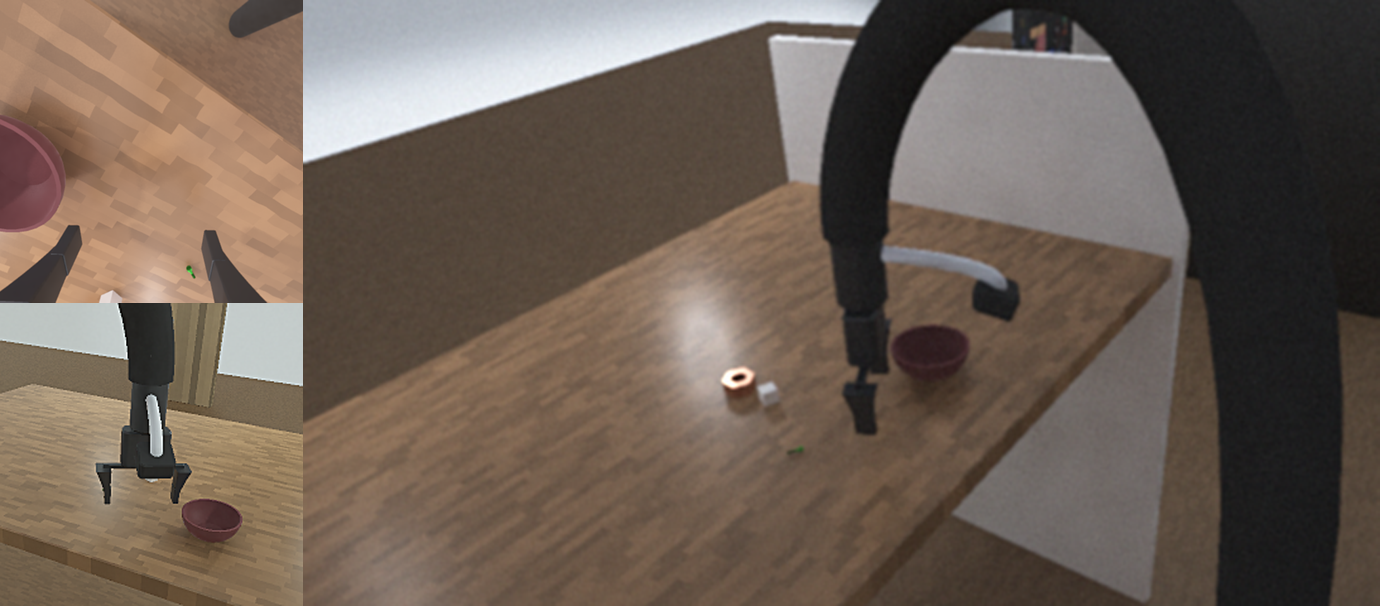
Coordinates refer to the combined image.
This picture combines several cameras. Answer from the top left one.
Kindly provide the distance between the bowl at [6, 173] and pixel [104, 51].
12.7 centimeters.
depth from camera for the bolt at [190, 270]
19.5 centimeters.
Relative to the camera, is the bowl at [6, 173] farther off than pixel [77, 85]? (yes/no)
Yes.
What's the camera depth reading for pixel [56, 35]?
12.4 centimeters.
What's the spatial distance between the bolt at [190, 270] and pixel [298, 245]?
11.1 centimeters.
Guess how far pixel [298, 245] is from the lens.
18.4 centimeters.
how far away is pixel [40, 103] from the camera in this shot
14.2 centimeters.
Give the depth of pixel [200, 288] relative to the camera.
21.3 centimeters.
